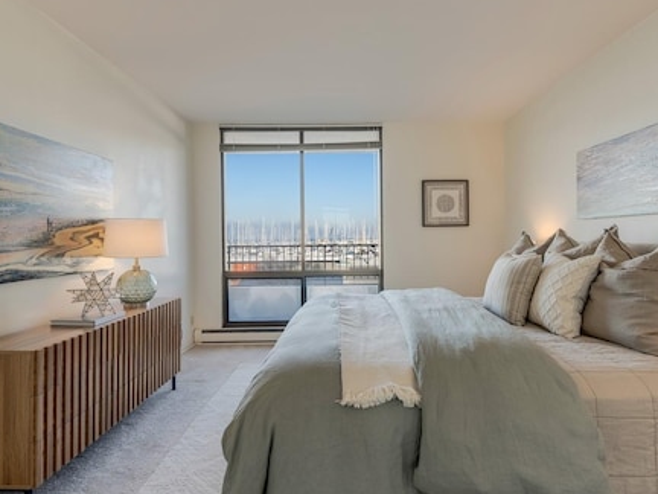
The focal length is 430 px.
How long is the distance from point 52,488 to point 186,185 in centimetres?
313

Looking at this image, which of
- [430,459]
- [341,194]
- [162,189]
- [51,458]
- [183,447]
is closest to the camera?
[430,459]

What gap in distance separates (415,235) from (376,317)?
260 cm

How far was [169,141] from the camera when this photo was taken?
13.9ft

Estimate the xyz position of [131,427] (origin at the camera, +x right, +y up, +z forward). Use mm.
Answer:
(-1224, -1125, 2787)

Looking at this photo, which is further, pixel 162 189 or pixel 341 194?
pixel 341 194

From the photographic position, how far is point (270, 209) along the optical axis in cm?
495

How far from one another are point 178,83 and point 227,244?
197 cm

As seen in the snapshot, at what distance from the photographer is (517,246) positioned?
3.23 meters

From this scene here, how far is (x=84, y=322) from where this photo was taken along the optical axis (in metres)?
2.40

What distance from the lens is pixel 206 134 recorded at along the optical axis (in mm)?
4802

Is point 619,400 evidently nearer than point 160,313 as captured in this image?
Yes

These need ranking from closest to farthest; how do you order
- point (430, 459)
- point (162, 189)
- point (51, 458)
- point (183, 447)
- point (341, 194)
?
point (430, 459) < point (51, 458) < point (183, 447) < point (162, 189) < point (341, 194)

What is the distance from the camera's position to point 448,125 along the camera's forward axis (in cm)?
467

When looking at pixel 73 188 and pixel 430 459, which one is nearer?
pixel 430 459

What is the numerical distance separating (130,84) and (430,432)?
3.32m

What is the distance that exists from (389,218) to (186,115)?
2388 millimetres

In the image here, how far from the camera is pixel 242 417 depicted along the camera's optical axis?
1.45 m

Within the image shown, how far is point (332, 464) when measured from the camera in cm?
138

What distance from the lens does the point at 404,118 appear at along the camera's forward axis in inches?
177

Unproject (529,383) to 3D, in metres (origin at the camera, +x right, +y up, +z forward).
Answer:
(0.68, -0.46, 1.42)

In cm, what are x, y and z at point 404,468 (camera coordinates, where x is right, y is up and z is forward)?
(25, -72, 140)

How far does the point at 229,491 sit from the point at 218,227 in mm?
3750
